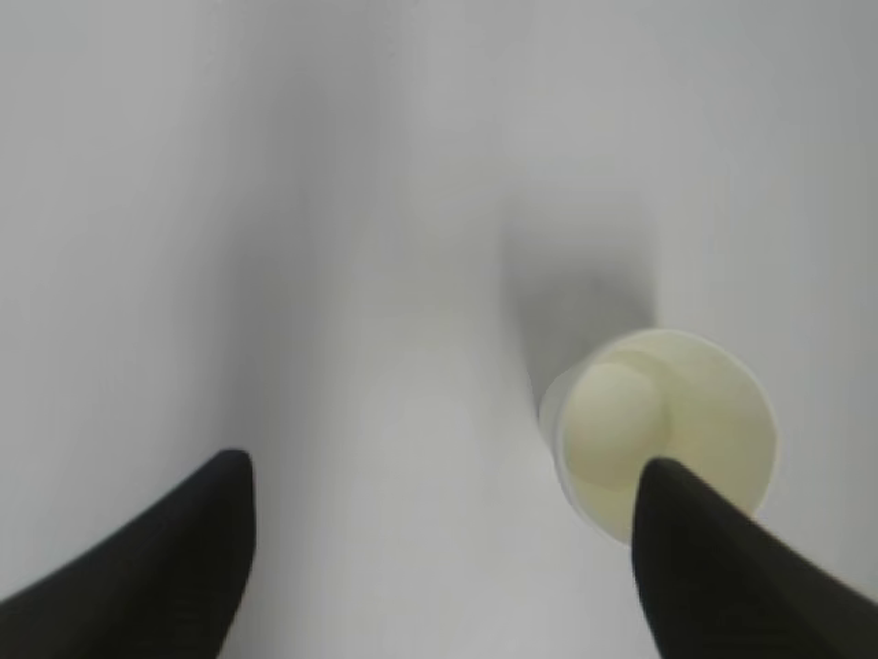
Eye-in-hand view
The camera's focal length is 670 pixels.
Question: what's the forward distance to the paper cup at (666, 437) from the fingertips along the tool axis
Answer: 6.7 in

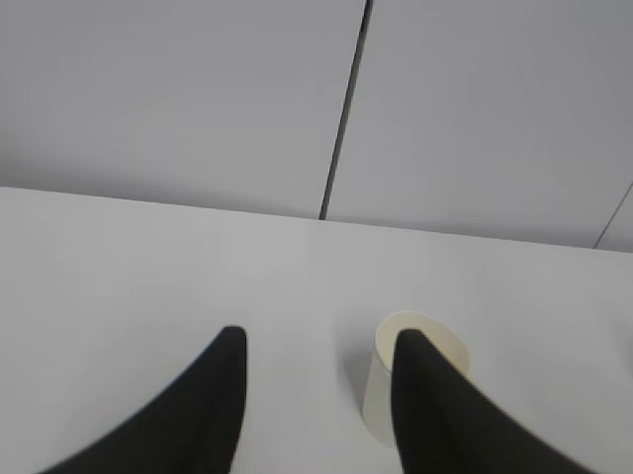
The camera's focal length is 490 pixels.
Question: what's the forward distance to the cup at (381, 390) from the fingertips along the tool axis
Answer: 7.0 in

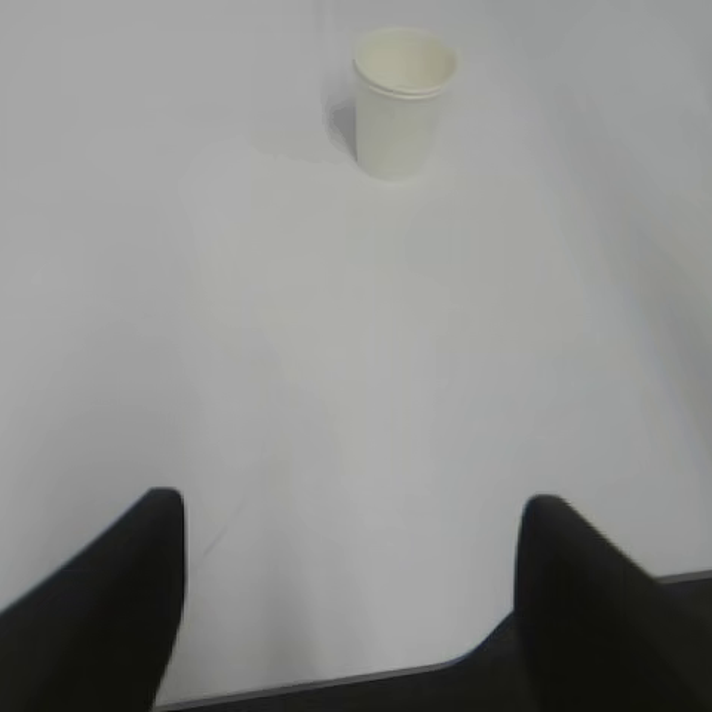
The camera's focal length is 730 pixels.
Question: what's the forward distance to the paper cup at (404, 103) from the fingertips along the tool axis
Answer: 15.6 in

